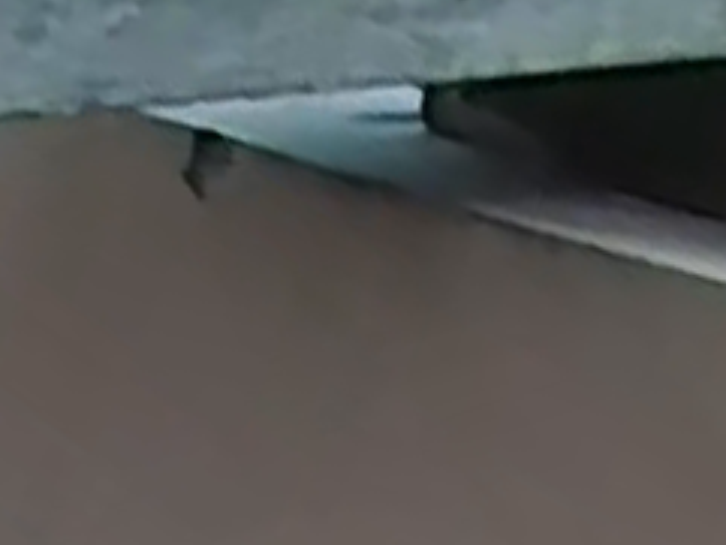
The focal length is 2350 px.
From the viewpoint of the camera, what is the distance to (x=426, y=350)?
1.885ft

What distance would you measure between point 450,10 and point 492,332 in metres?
0.118

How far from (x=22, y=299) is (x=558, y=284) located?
1.275 feet

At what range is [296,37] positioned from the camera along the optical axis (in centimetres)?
43.3

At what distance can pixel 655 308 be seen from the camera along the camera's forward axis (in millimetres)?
503

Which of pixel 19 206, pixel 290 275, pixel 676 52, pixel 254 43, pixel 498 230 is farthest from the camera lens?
pixel 19 206

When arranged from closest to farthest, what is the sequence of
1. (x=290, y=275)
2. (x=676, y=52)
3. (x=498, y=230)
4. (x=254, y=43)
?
1. (x=254, y=43)
2. (x=676, y=52)
3. (x=498, y=230)
4. (x=290, y=275)

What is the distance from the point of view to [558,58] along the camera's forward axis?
18.23 inches

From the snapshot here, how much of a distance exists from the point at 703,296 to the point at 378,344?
13.4cm

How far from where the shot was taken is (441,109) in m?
0.666

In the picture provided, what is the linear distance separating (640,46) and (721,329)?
0.060 metres

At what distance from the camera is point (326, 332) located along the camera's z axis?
620mm

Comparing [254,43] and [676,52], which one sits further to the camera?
[676,52]

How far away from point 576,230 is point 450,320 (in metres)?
0.050

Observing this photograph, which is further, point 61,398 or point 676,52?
point 61,398

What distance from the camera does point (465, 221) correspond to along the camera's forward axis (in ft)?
1.810

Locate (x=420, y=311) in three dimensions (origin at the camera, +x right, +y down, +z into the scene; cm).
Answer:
(1.4, 1.0, 57.1)

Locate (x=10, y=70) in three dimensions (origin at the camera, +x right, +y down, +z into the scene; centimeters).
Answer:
(-6.0, -3.4, 39.9)

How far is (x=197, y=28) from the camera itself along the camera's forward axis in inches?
16.54

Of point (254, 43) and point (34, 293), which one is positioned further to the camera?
point (34, 293)

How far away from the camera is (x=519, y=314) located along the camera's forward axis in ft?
1.762

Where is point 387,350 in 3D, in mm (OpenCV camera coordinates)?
(6, 20, 598)

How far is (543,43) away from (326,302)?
16.8 cm
